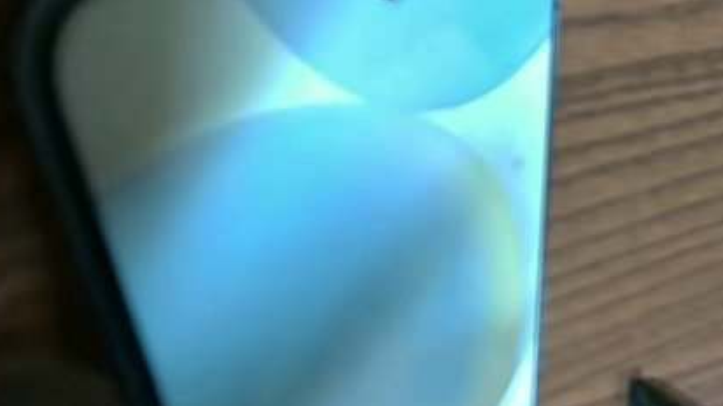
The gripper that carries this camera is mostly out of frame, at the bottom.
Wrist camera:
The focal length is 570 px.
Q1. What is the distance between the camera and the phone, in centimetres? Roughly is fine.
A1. 7 cm or so.

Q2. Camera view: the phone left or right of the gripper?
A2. I'd say left.

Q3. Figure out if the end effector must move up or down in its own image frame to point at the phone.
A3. Should be up.

